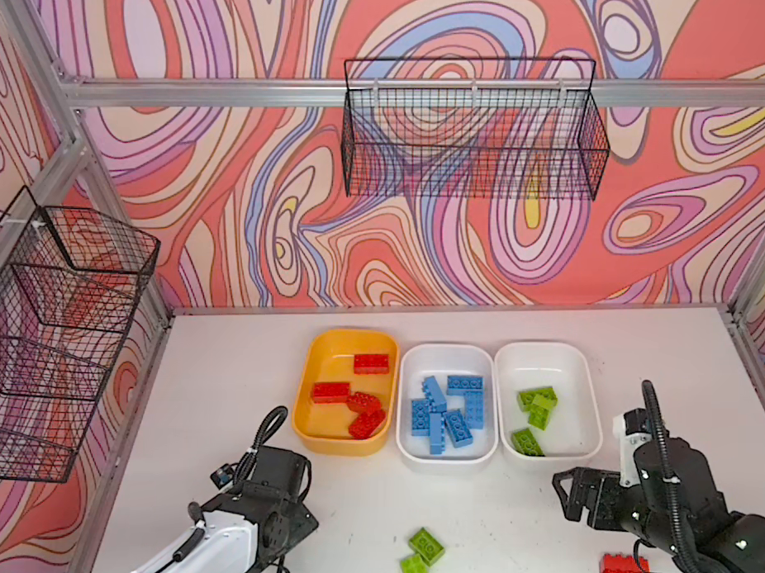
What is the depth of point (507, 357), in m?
1.096
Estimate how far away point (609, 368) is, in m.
1.149
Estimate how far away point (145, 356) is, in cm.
122.3
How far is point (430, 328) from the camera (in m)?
1.267
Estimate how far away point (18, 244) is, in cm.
78.4
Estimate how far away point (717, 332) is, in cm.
123.2
